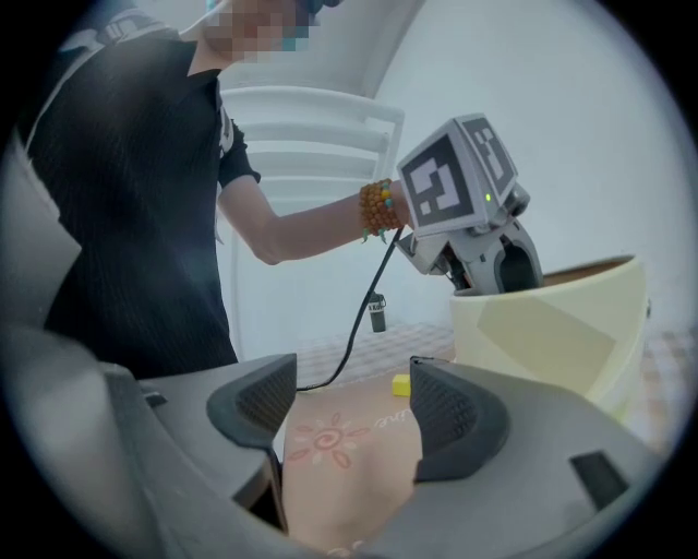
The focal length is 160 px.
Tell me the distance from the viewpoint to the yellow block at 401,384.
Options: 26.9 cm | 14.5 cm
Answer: 26.9 cm
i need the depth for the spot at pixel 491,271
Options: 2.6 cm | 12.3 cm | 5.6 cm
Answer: 12.3 cm
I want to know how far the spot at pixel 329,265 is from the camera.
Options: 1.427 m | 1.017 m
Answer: 1.017 m
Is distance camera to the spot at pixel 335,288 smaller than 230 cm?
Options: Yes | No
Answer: Yes
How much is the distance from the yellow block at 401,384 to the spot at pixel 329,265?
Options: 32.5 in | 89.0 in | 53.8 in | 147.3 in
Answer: 32.5 in
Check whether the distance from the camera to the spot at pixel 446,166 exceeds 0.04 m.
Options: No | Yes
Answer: Yes
